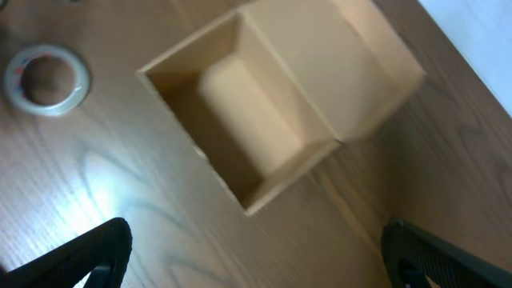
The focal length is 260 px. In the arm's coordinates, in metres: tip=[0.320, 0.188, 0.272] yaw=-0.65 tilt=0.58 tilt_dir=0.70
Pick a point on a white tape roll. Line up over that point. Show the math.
White tape roll: at (40, 51)
Going straight down, the gripper lands at: (225, 193)
Gap right in the image: about -0.264 m
Gap up in the image: about 0.195 m
Image right, in the arm's axes = (cos(yaw), sin(yaw)) = (cos(-0.65), sin(-0.65)) = (0.796, -0.605)
Image up, in the arm's axes = (-sin(yaw), cos(yaw)) = (0.605, 0.796)
Move = gap right * image right + gap up * image up = -0.264 * (0.796, -0.605) + 0.195 * (0.605, 0.796) = (-0.092, 0.315) m
Goal = tip + move = (0.320, 0.188) + (-0.092, 0.315) = (0.228, 0.503) m
Distance to move = sqrt((-0.092)^2 + 0.315^2) = 0.328 m
Lined up already (within 0.02 m)? 0.328 >= 0.02, so no
